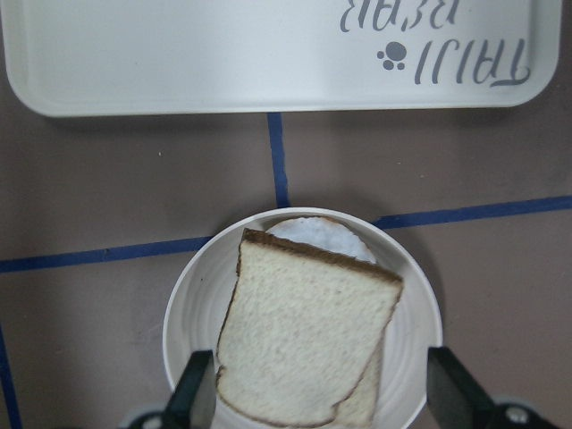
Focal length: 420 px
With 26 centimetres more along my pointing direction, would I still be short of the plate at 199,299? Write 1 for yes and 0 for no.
0
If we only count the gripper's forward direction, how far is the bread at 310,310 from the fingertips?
About 11.2 centimetres
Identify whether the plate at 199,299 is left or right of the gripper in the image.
Left
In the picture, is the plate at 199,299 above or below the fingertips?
Above
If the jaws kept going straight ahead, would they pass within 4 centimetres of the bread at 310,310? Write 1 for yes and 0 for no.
1
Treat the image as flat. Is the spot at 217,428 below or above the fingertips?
Below
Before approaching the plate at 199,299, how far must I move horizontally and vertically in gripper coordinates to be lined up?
7.9 centimetres left and 2.4 centimetres down
